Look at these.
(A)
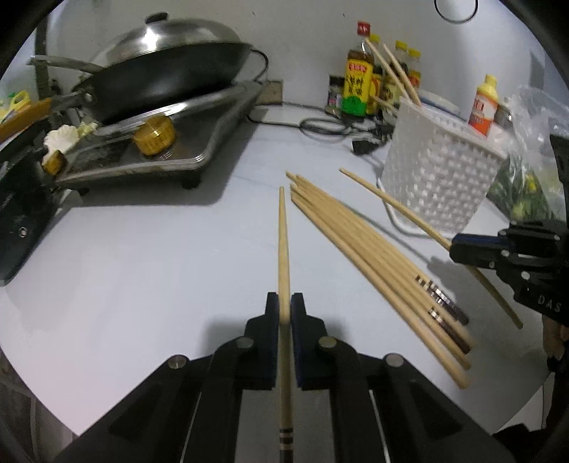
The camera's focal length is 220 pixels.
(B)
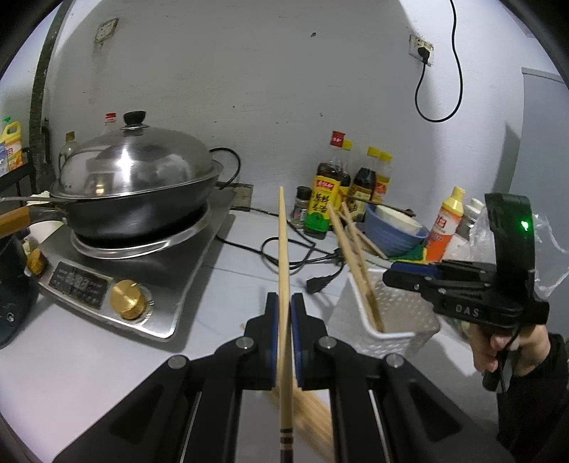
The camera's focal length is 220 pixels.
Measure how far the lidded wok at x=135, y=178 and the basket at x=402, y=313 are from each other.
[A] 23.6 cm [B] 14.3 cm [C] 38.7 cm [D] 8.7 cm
[C]
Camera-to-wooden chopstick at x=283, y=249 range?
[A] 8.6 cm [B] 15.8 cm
[B]
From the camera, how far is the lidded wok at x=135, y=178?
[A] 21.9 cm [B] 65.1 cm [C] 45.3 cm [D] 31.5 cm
[A]
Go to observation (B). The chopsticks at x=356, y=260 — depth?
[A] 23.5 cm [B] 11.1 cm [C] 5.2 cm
[A]
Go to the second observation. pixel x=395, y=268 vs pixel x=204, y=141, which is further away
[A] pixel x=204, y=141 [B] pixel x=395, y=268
[A]
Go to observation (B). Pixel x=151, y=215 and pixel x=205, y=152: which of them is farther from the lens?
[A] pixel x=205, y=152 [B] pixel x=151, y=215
[A]
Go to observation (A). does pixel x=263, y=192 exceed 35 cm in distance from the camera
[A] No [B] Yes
[A]
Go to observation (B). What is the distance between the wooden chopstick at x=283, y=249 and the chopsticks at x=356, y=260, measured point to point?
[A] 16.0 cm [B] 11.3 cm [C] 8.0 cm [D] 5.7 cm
[B]
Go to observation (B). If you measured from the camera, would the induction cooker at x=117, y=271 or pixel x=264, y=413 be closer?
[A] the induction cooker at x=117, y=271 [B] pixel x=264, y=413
[B]
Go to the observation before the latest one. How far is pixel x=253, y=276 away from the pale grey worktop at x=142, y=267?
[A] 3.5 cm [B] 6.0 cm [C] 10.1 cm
[C]
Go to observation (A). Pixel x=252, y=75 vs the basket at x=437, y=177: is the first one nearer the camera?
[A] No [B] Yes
[A]
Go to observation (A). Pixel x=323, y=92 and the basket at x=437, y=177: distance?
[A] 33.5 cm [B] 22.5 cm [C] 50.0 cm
[C]
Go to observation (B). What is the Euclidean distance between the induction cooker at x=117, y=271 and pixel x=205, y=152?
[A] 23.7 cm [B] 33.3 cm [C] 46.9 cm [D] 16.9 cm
[A]
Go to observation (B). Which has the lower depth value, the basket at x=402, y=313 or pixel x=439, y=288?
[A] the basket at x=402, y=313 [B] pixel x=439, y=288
[B]
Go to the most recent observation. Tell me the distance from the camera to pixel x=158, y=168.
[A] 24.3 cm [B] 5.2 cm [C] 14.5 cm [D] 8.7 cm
[A]
